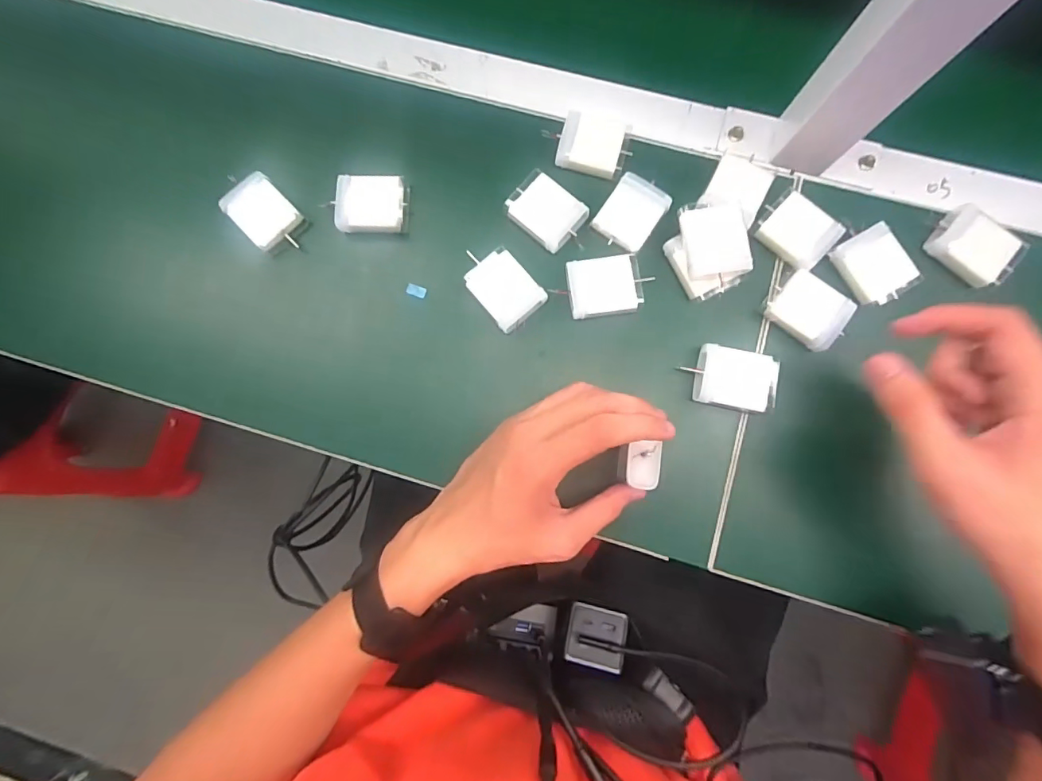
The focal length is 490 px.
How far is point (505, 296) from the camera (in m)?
0.35
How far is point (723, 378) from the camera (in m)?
0.34
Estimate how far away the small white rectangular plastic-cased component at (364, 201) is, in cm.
38.1
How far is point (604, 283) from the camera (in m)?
0.35
